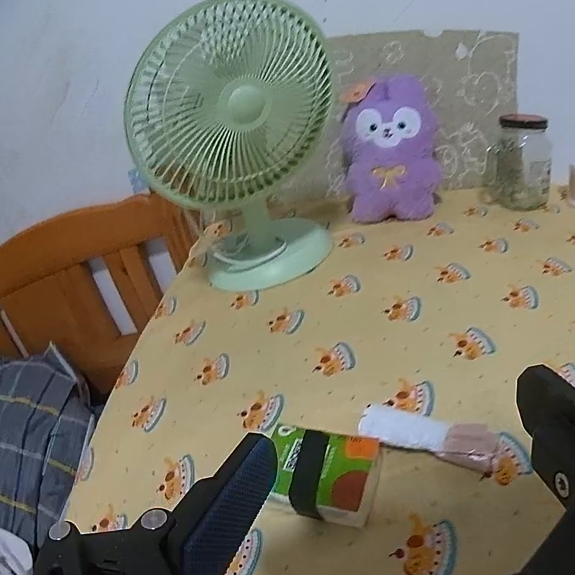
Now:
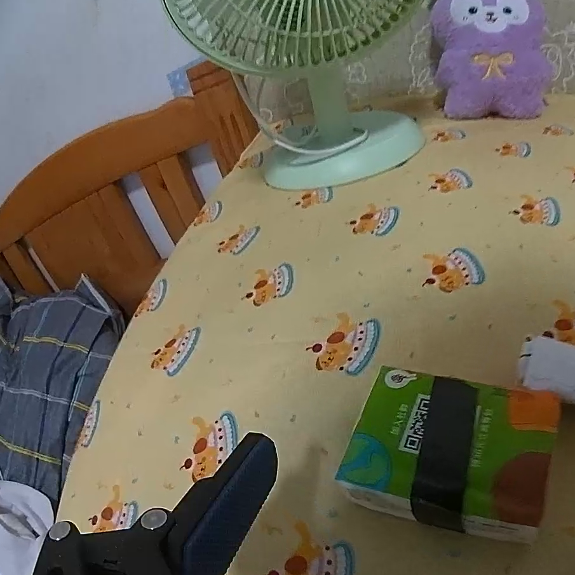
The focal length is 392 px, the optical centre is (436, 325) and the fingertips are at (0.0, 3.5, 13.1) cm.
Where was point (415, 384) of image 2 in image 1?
[294, 433]
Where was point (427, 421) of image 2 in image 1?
[300, 453]
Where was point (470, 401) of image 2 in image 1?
[324, 442]
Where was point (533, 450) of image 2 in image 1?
[357, 469]
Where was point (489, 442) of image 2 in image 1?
[332, 464]
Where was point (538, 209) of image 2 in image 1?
[404, 307]
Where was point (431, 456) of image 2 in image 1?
[299, 472]
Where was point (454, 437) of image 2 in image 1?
[313, 462]
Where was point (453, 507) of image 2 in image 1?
[311, 501]
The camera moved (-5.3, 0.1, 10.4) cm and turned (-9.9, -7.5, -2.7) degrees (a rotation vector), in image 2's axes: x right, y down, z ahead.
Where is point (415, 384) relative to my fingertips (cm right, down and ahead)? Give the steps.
In image 1: (294, 433)
Lens distortion: too large to triangulate
Estimated depth ≈ 14.9 cm
Right of the camera = (x − centre x) × depth / focal length = (415 − 436) × 14.9 / 392 = -0.8 cm
Down from the camera = (y − centre y) × depth / focal length = (384 − 325) × 14.9 / 392 = 2.2 cm
From the fingertips = (right, down, depth) − fingertips = (-0.8, 2.2, 14.9) − (0.0, 3.5, 13.1) = (-0.8, -1.3, 1.8) cm
Is that point where the fingertips would close? no
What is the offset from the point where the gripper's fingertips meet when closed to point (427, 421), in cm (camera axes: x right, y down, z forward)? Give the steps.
In image 1: (300, 453)
Lens distortion: too large to triangulate
Estimated depth ≈ 13.8 cm
Right of the camera = (x − centre x) × depth / focal length = (427 − 436) × 13.8 / 392 = -0.3 cm
Down from the camera = (y − centre y) × depth / focal length = (421 − 325) × 13.8 / 392 = 3.4 cm
From the fingertips = (right, down, depth) − fingertips = (-0.3, 3.4, 13.8) − (0.0, 3.5, 13.1) = (-0.3, -0.1, 0.7) cm
Is that point where the fingertips would close? maybe
